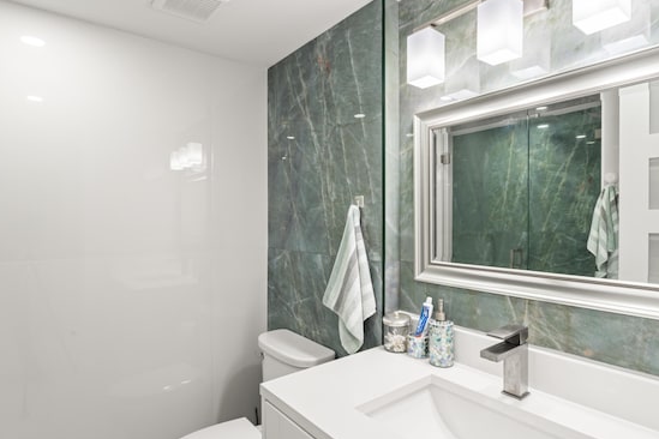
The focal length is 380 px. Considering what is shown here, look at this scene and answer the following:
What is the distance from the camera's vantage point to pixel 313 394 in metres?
1.00

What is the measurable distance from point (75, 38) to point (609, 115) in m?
1.92

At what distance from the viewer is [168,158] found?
5.91ft

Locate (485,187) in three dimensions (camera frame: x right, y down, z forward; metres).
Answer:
(0.50, -0.10, 1.21)

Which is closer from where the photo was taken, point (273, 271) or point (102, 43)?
point (102, 43)

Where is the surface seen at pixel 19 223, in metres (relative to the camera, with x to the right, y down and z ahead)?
(-1.19, 0.02, 1.48)

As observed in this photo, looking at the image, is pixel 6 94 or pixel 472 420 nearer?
pixel 472 420

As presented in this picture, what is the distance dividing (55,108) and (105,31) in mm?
400

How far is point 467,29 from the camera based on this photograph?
4.08 ft

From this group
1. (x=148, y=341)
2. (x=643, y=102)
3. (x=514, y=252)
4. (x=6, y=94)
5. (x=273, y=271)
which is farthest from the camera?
(x=273, y=271)

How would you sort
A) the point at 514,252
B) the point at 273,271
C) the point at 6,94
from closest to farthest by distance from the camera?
the point at 514,252, the point at 6,94, the point at 273,271

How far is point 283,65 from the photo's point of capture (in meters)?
1.99

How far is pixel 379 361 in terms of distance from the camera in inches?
48.6

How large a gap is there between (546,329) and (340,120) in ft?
3.53

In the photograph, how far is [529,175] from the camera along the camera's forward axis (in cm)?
109

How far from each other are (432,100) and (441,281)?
63 centimetres

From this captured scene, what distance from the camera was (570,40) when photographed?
100 centimetres

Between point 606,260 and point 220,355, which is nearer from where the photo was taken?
point 606,260

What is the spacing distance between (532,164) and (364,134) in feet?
2.06

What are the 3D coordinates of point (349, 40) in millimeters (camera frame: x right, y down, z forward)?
(84, -730, 1562)

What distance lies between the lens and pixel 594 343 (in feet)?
3.09

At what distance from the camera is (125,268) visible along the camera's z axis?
1.69 metres

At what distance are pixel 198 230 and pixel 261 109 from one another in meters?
0.74
